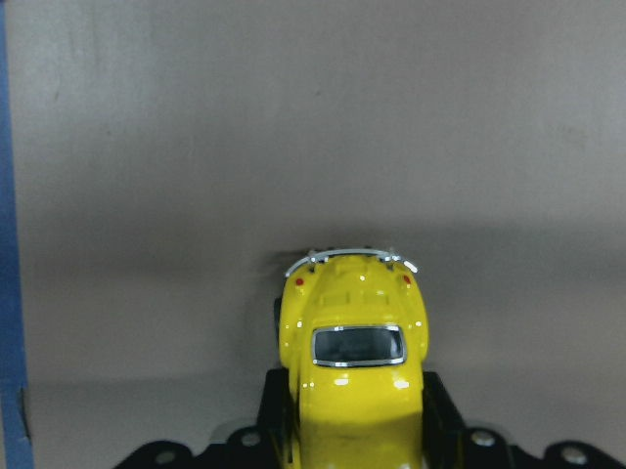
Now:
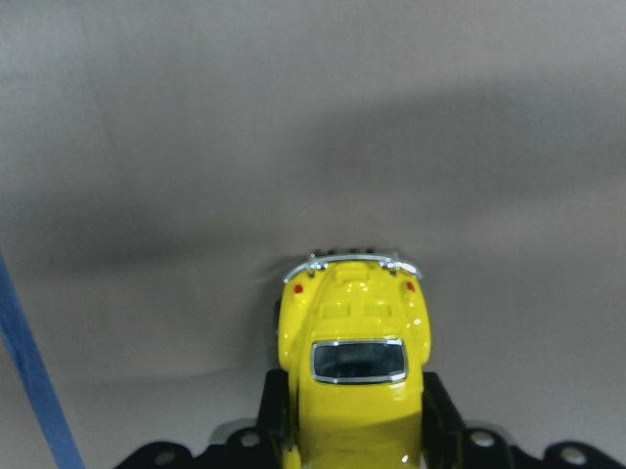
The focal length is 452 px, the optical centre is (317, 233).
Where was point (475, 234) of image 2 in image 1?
[457, 150]
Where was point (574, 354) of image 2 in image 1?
[535, 293]
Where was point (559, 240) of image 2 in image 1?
[532, 171]
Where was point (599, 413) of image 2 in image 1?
[553, 365]
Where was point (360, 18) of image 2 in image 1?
out of view
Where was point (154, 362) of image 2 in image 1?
[123, 226]
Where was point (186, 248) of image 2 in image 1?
[184, 109]
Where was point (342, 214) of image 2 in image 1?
[339, 104]
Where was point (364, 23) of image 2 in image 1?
out of view
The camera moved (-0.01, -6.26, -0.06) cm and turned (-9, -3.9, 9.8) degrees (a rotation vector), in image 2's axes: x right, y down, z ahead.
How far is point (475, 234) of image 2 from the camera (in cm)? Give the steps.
Match in image 1: (457, 150)
Lens distortion: small
With the camera's turn undone = (457, 150) rotated by (9, 3.9, -9.8) degrees = (475, 44)
Parallax in y = 44 − 234 = -190 px
Pixels from centre = 44 − 233 = -189 px
Depth = (focal length × move down − pixels from centre × move ahead) ÷ parallax = (452 × (-6.26) − (-189) × (-0.06)) ÷ (-190) = (-2829.52 − 11.34) ÷ (-190) = -2840.86 ÷ (-190) = 15.0 cm
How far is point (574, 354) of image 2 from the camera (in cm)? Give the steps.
Match in image 1: (535, 293)
Lens distortion: small
With the camera's turn undone = (535, 293) rotated by (9, 3.9, -9.8) degrees = (575, 181)
Parallax in y = 181 − 354 = -173 px
Pixels from centre = 181 − 233 = -52 px
Depth = (focal length × move down − pixels from centre × move ahead) ÷ parallax = (452 × (-6.26) − (-52) × (-0.06)) ÷ (-173) = (-2829.52 − 3.12) ÷ (-173) = -2832.64 ÷ (-173) = 16.4 cm
